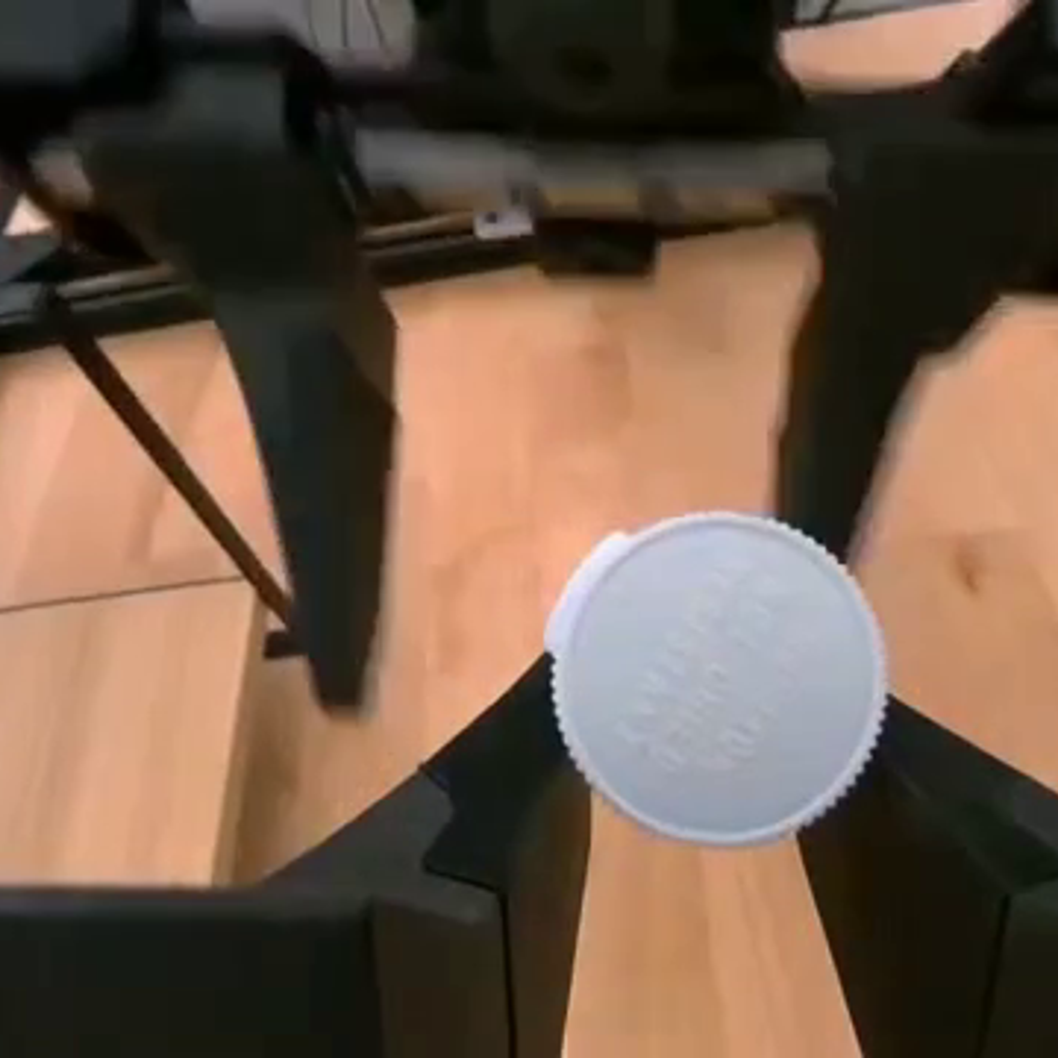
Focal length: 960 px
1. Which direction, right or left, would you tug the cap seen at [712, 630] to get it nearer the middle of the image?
Left.
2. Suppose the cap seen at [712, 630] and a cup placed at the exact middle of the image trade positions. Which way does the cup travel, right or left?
Right.
